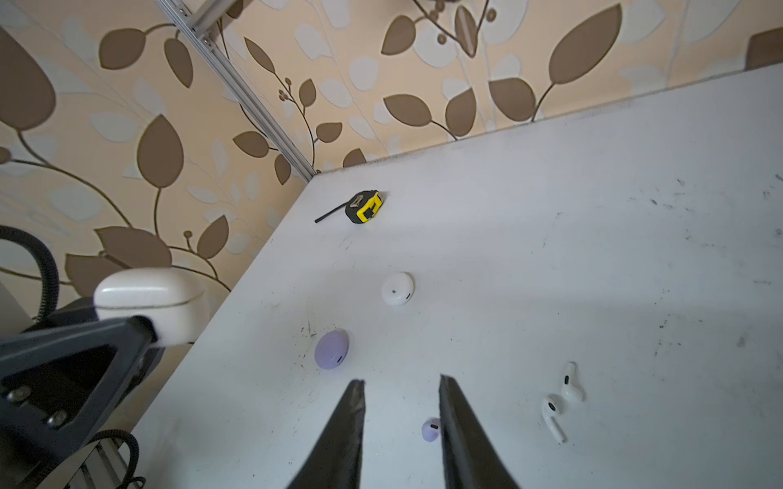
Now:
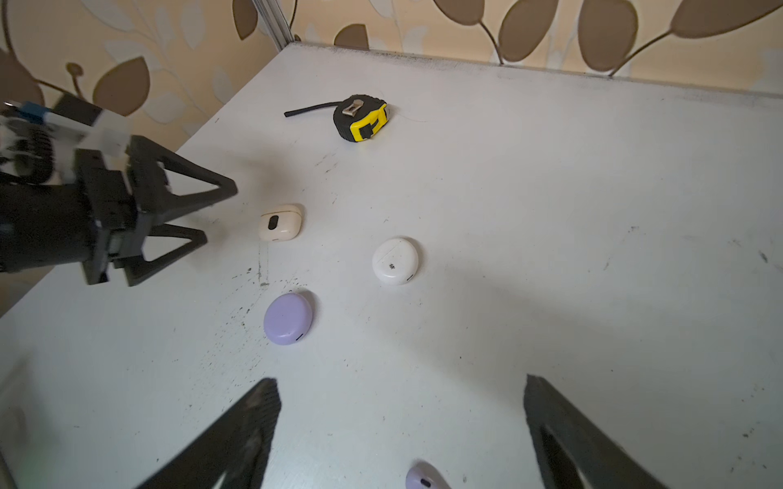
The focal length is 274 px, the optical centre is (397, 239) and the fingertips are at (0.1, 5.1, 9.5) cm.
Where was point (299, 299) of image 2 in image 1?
[337, 333]
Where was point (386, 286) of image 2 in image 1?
[394, 307]
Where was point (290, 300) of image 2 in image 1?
[331, 336]
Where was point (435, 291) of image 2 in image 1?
[426, 299]
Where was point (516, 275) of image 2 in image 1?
[480, 271]
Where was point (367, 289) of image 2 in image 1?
[381, 313]
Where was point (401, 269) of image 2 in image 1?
[401, 292]
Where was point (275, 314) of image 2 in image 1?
[321, 349]
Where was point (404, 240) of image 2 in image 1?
[401, 273]
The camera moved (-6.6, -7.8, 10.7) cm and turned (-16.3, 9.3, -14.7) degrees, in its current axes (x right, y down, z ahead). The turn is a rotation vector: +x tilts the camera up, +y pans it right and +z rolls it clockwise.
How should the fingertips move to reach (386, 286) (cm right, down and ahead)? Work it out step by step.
Match in image 1: (394, 307)
Lens distortion: small
Corrected for the turn = (394, 307) rotated by (16.3, -9.3, 14.7) degrees = (343, 220)
Disparity in y = 220 - 286 = -66 px
Pixels from centre = 220 - 239 = -19 px
Depth = (focal length × move down - pixels from centre × move ahead) / disparity = (274 × (-7.8) - (-19) × 10.7) / (-66) = (-2137.2 - (-203.3)) / (-66) = -1933.9 / (-66) = 29.3 cm
Right of the camera ≈ -1.1 cm
Down from the camera ≈ 4.7 cm
Offset = (right, down, depth) - fingertips = (-1.1, 4.7, 29.3) - (0.1, 5.1, 9.5) = (-1.2, -0.4, 19.8) cm
If I closed now, would that point be between the fingertips? no
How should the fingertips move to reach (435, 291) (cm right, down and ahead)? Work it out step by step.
Match in image 1: (426, 299)
Lens distortion: small
Corrected for the turn = (426, 299) rotated by (16.3, -9.3, 14.7) degrees = (376, 220)
Disparity in y = 220 - 291 = -71 px
Pixels from centre = 220 - 239 = -19 px
Depth = (focal length × move down - pixels from centre × move ahead) / disparity = (274 × (-7.8) - (-19) × 10.7) / (-71) = (-2137.2 - (-203.3)) / (-71) = -1933.9 / (-71) = 27.2 cm
Right of the camera ≈ 3.8 cm
Down from the camera ≈ 4.8 cm
Offset = (right, down, depth) - fingertips = (3.8, 4.8, 27.2) - (0.1, 5.1, 9.5) = (3.7, -0.3, 17.7) cm
If I closed now, would that point be between the fingertips? no
